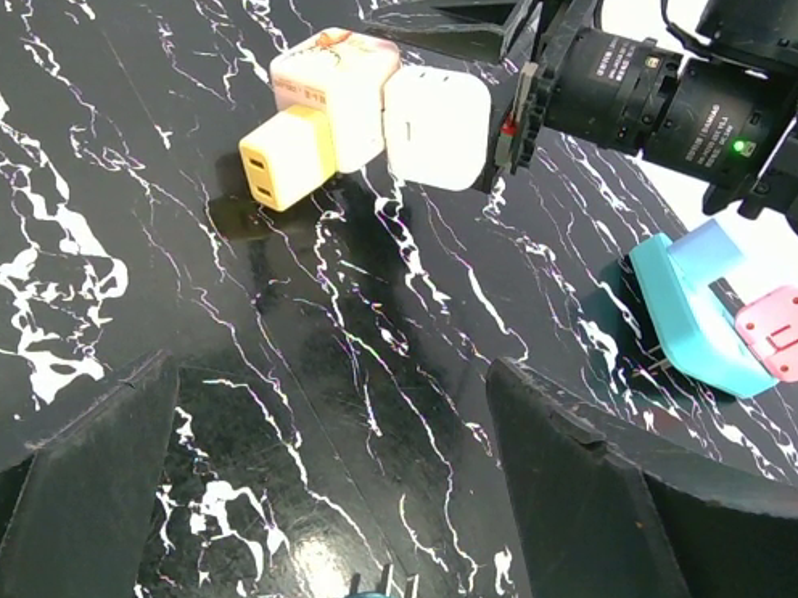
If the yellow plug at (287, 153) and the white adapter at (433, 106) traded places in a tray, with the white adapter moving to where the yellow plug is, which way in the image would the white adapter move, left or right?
left
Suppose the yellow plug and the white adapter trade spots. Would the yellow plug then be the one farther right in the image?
yes
